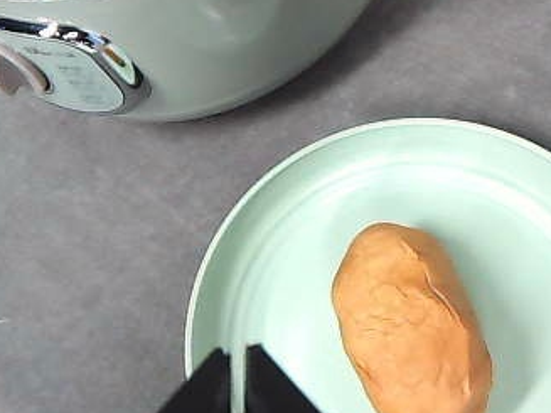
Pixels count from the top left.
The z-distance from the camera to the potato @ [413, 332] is 0.30 m.
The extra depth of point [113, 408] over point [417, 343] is 0.08 m.
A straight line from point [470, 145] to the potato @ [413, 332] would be 0.10 m long.
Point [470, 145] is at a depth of 0.35 m.
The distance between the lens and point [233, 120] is 0.42 m.
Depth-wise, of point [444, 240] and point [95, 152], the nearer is point [444, 240].
